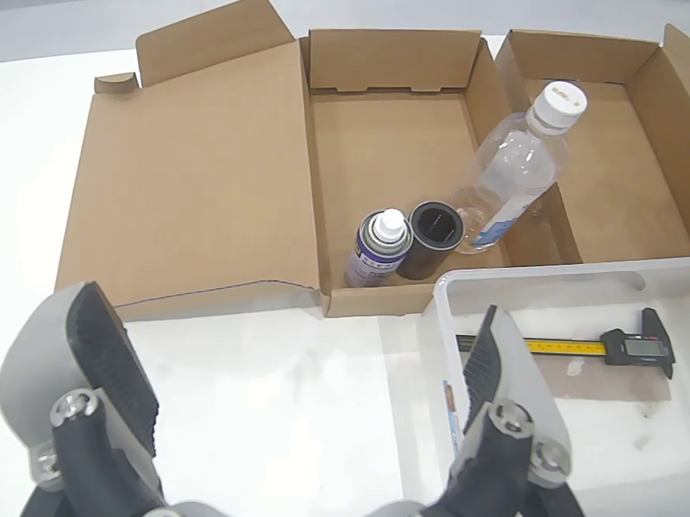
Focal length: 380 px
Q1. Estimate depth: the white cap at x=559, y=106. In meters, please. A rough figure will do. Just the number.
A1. 0.24

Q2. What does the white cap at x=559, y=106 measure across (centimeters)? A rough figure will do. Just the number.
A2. 4

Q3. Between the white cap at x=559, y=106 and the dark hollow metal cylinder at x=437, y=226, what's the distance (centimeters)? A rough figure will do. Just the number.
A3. 13

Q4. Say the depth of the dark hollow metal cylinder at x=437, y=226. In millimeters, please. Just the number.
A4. 340

